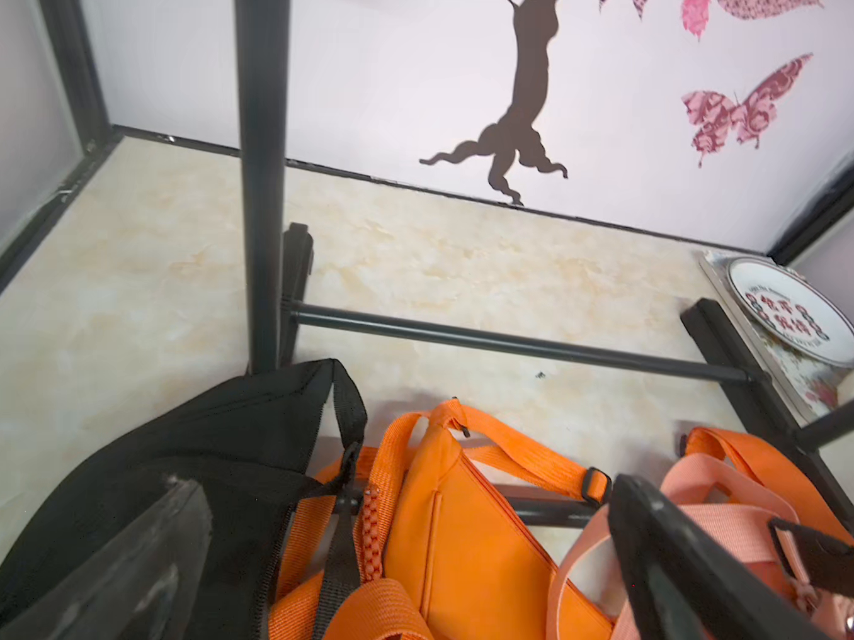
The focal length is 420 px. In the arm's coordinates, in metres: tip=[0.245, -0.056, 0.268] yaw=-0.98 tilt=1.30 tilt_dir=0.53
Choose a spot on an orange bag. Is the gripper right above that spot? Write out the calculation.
Orange bag: at (460, 595)
Going straight down, the gripper lands at: (330, 638)
Error right in the picture ≈ 0.086 m
Error up in the picture ≈ 0.031 m
Picture right, in the arm's axes = (cos(yaw), sin(yaw)) = (cos(-0.98), sin(-0.98)) = (0.557, -0.830)
Picture up, in the arm's axes = (-sin(yaw), cos(yaw)) = (0.830, 0.557)
Move = error right * picture right + error up * picture up = 0.086 * (0.557, -0.830) + 0.031 * (0.830, 0.557) = (0.074, -0.054) m
New position = tip + move = (0.245, -0.056) + (0.074, -0.054) = (0.319, -0.110) m
Length of the move = sqrt(0.074^2 + (-0.054)^2) = 0.092 m
Lined up (within 0.02 m)? 0.092 >= 0.02, so no
